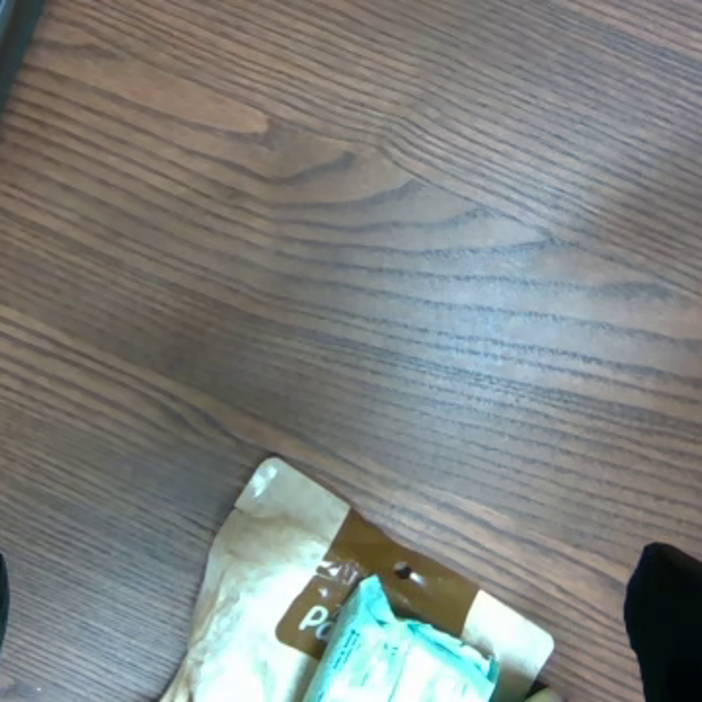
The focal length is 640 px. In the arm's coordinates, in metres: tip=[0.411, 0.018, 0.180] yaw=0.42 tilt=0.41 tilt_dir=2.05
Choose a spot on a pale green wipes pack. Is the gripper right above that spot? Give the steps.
Pale green wipes pack: at (390, 662)
Going straight down, the gripper lands at: (310, 410)
Offset right in the picture ≈ 0.033 m
Offset up in the picture ≈ -0.096 m
Picture right, in the arm's axes = (cos(yaw), sin(yaw)) = (cos(0.42), sin(0.42)) = (0.913, 0.408)
Picture up, in the arm's axes = (-sin(yaw), cos(yaw)) = (-0.408, 0.913)
Move = offset right · picture right + offset up · picture up = 0.033 · (0.913, 0.408) + (-0.096) · (-0.408, 0.913) = (0.069, -0.074) m
Target = tip + move = (0.411, 0.018) + (0.069, -0.074) = (0.480, -0.056) m
Distance to move = √(0.069² + (-0.074)²) = 0.101 m
Lined up (within 0.02 m)? 0.101 ≥ 0.02, so no
